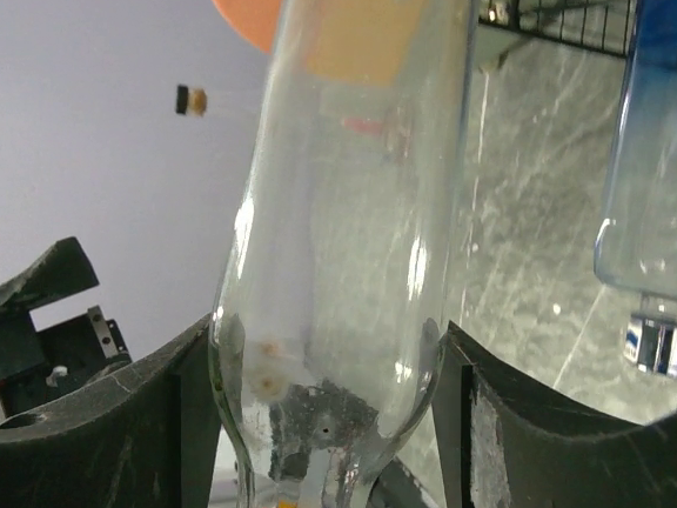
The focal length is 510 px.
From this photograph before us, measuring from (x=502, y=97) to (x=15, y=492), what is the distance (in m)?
0.439

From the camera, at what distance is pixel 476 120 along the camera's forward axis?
18.08 inches

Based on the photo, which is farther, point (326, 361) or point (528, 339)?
point (528, 339)

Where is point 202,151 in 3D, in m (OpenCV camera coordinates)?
(-0.232, -0.175, 0.880)

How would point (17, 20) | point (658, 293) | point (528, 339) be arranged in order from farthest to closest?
point (17, 20), point (528, 339), point (658, 293)

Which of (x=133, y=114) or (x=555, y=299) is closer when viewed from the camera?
(x=555, y=299)

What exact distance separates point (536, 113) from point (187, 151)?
63.9cm

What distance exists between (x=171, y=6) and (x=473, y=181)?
647 millimetres

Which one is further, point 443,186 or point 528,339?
point 528,339

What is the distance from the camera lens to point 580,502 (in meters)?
0.053

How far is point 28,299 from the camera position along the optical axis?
1.158 ft

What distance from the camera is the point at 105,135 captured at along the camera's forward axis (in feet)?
2.721

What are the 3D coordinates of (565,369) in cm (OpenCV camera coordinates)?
(15.7, 8.0, 34.5)

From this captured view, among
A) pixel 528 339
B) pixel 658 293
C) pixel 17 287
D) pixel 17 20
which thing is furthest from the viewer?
pixel 17 20

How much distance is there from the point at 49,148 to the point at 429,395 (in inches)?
33.80

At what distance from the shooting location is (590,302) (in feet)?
1.074

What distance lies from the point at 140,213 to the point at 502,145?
638 millimetres

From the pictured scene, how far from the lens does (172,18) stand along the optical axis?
846mm

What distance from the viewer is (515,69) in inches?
16.21

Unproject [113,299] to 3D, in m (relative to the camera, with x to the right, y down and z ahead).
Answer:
(-0.374, 0.076, 0.856)

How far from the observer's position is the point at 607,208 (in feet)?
0.736

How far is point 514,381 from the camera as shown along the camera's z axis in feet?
0.295

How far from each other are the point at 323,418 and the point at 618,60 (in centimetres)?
32.2
